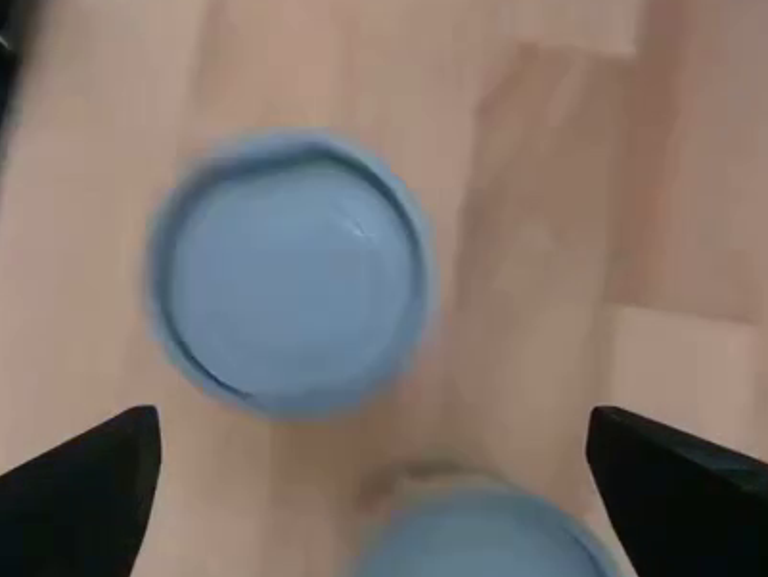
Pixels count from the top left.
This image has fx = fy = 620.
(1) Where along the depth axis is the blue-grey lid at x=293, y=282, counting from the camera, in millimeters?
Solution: Roughly 138 millimeters
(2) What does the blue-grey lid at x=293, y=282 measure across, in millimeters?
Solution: Roughly 61 millimeters
